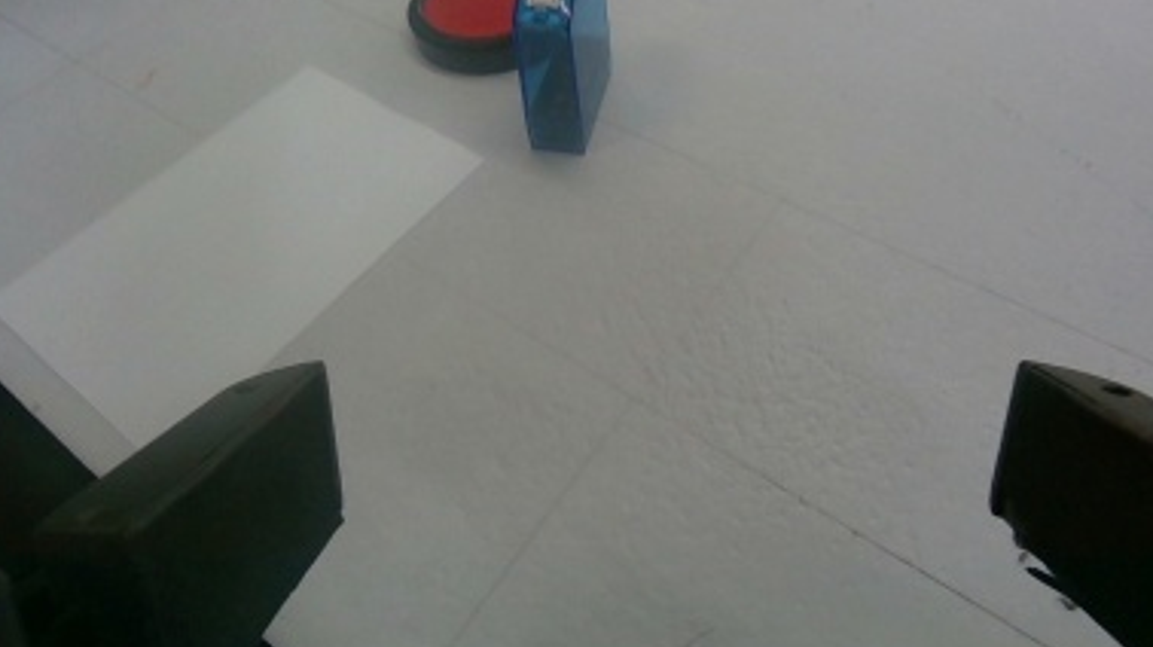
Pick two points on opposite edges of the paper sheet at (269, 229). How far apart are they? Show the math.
Actual size ~ 15.0 cm
Edges: (64, 378), (417, 122)
Size in pixels = sqrt((417 - 64)**2 + (378 - 122)**2) = 436 px
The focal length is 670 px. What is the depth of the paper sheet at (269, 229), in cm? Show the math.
Distance = focal length * actual size / size in pixels = 670 * 15.0 / 436 = 23.1 cm
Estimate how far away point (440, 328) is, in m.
0.21
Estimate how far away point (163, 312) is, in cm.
22.3
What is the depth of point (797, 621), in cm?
16.2
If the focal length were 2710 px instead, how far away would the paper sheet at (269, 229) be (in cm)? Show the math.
Distance = focal length * actual size / size in pixels = 2710 * 15.0 / 436 = 93.2 cm
